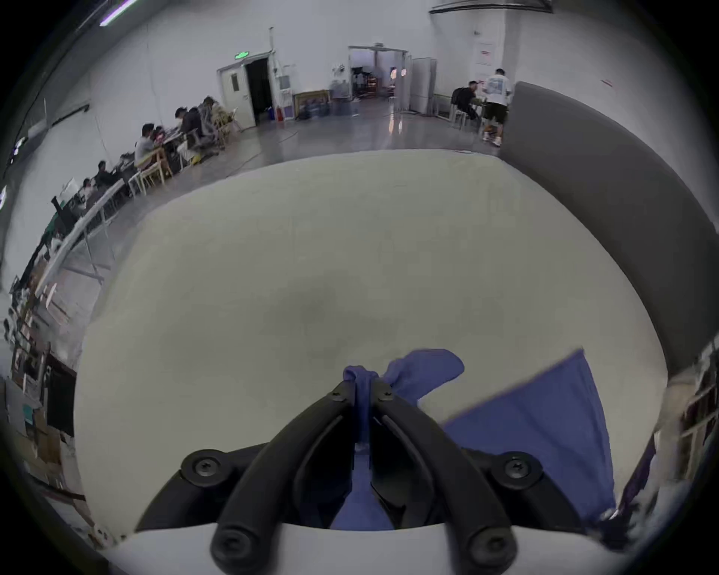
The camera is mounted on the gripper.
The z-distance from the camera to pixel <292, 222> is 19.6 inches.
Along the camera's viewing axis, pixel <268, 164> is 81.6 inches out.
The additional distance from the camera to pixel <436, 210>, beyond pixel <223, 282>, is 5.1 inches.
